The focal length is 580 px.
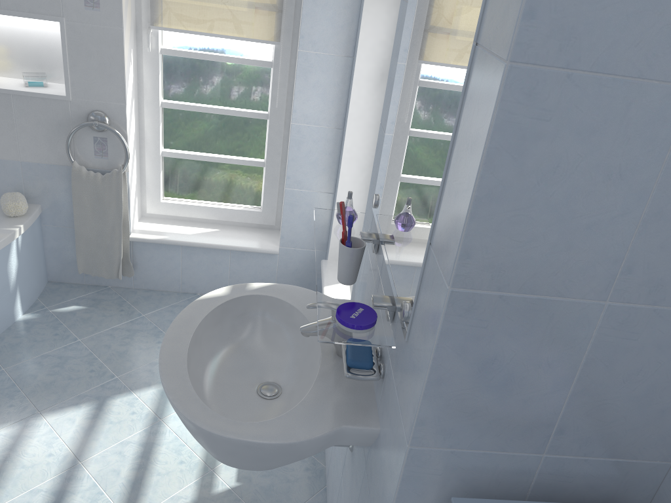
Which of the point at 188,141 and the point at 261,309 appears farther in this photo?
the point at 188,141

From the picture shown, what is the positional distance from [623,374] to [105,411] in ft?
6.60

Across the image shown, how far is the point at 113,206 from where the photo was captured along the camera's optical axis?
111 inches

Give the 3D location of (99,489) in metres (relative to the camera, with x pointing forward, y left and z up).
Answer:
(2.02, 0.82, -0.83)

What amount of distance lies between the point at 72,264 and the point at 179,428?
48.7 inches

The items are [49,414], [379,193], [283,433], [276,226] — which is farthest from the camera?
[276,226]

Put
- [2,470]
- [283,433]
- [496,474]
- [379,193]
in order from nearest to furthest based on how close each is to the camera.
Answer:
[496,474] < [283,433] < [379,193] < [2,470]

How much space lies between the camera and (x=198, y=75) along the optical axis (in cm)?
282

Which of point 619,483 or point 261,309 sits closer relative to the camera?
point 619,483

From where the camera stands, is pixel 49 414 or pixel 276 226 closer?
pixel 49 414

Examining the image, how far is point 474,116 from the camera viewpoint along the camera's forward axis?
834mm

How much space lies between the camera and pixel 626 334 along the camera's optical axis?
3.07ft

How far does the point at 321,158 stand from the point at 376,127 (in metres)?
0.32

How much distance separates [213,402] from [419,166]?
789 mm

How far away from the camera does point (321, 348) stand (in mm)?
1515

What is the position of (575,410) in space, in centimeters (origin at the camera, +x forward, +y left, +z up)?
(101, -42, -28)

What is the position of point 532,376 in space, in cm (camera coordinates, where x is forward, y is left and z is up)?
(97, -33, -21)

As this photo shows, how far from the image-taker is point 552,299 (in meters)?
0.90

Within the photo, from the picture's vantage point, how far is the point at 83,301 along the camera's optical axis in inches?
117

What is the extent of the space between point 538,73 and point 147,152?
8.43ft

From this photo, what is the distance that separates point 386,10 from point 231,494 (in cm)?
200

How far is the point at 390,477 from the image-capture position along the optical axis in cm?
114

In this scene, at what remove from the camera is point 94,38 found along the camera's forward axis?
99.7 inches
